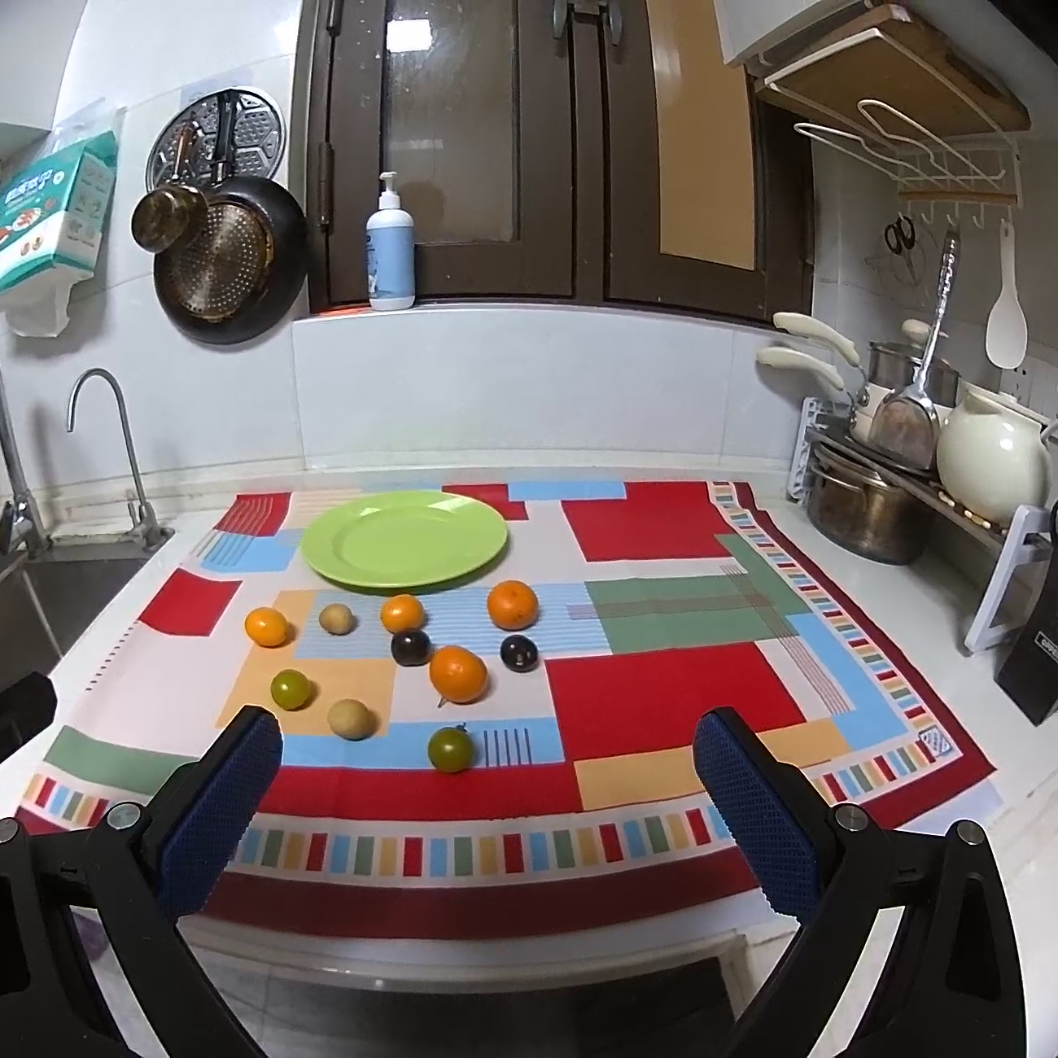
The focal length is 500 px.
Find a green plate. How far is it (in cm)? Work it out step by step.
Pixel: (391, 538)
Edges: (300, 544), (506, 536)
Size in the image = sqrt((506 - 300)**2 + (544 - 536)**2) = 206 px
True size ~ 21.8 cm
Depth = focal length * true size / size in the image = 500 * 21.8 / 206 = 52.9 cm
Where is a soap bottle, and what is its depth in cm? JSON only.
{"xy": [391, 266], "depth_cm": 52.9}
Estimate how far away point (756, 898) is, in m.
0.190
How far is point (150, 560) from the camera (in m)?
0.517
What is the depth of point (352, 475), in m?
0.639
